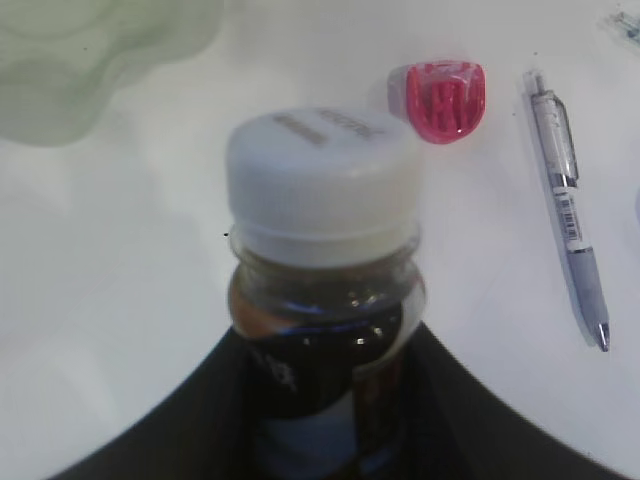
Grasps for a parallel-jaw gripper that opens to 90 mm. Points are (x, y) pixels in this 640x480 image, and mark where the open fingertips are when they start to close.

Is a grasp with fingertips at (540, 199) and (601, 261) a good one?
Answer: No

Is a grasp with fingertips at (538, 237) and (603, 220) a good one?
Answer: Yes

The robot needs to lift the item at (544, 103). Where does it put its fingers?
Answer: [[517, 212], [612, 197]]

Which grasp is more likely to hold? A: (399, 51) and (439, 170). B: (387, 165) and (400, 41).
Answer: A

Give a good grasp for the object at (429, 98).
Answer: [[439, 50], [441, 158]]

